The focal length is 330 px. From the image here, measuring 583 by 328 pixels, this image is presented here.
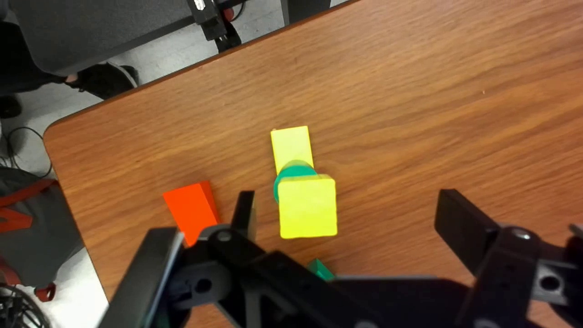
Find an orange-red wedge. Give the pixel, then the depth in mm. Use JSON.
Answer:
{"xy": [191, 207], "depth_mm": 272}

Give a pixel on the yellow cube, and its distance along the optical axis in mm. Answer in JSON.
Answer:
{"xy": [309, 209], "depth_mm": 191}

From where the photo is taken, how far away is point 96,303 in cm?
106.1

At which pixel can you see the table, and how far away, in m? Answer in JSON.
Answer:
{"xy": [409, 90], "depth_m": 0.284}

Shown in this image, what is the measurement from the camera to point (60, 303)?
1.07 metres

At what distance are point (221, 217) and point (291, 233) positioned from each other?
0.395ft

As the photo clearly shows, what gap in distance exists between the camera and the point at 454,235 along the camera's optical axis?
0.14m

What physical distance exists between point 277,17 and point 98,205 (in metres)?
0.89

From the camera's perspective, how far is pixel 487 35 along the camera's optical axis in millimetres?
278

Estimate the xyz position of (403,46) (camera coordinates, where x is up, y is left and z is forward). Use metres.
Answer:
(0.099, -0.094, 0.281)

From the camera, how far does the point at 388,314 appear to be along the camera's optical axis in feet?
0.27

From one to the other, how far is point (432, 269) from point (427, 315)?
239 mm

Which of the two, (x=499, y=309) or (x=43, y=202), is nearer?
(x=499, y=309)

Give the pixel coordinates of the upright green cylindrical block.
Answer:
[288,172]

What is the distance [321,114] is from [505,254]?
20.5 centimetres

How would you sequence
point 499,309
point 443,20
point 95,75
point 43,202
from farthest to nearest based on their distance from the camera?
point 43,202, point 95,75, point 443,20, point 499,309

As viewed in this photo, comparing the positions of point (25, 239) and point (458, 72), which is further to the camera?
point (25, 239)

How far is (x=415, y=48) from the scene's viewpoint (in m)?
0.28

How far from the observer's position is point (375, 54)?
282mm

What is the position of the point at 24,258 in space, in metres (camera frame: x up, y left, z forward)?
(-0.247, 0.708, 0.886)

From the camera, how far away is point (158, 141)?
0.29 meters
